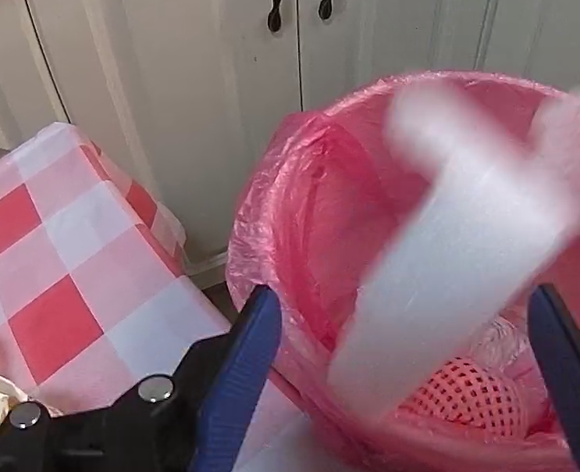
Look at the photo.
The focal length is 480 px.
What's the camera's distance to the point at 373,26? 574 millimeters
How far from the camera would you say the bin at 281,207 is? 229 millimeters
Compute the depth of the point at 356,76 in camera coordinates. 632 millimeters
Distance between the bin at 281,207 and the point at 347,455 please 124 millimeters
